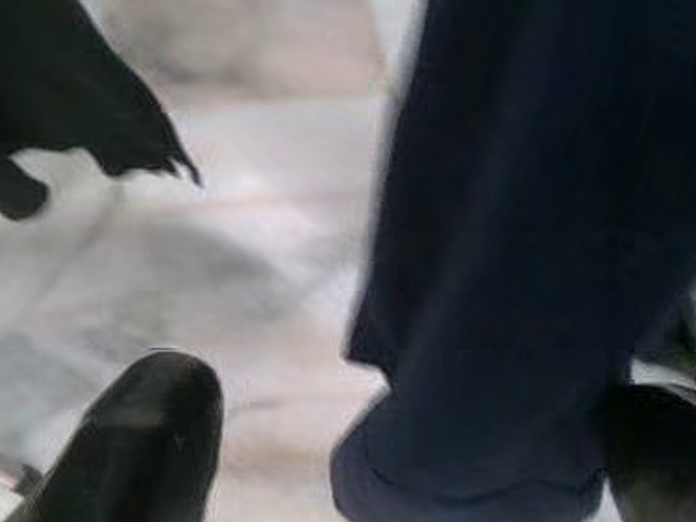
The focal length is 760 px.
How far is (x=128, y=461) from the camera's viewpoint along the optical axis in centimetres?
6.7

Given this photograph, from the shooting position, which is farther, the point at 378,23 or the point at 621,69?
the point at 378,23

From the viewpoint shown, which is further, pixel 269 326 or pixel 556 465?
pixel 269 326

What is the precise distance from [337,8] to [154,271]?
369 millimetres

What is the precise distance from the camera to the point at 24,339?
2.604 ft

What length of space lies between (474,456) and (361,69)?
0.79 metres

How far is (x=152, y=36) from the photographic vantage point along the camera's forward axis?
0.90 metres

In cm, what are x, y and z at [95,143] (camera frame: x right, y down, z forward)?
(-21.7, -10.0, 65.2)

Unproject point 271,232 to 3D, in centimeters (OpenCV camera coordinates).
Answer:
(-8.1, -2.8, 80.2)

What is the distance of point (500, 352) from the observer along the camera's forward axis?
0.09m

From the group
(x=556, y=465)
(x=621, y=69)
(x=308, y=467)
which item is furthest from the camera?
(x=308, y=467)

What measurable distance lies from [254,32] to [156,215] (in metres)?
0.25

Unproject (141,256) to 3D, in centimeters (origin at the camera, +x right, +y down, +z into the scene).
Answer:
(-22.3, -0.3, 81.2)

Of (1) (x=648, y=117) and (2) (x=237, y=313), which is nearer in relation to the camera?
(1) (x=648, y=117)

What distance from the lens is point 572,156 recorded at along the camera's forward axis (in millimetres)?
74

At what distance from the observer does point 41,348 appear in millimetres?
787

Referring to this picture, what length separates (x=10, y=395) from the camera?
0.77 m

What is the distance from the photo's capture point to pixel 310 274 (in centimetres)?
77.8

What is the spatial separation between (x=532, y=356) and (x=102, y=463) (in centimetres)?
5.0

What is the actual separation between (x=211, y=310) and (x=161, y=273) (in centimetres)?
7.2

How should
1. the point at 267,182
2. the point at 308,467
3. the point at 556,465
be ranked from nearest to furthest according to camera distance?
1. the point at 556,465
2. the point at 308,467
3. the point at 267,182

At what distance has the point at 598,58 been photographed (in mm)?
70
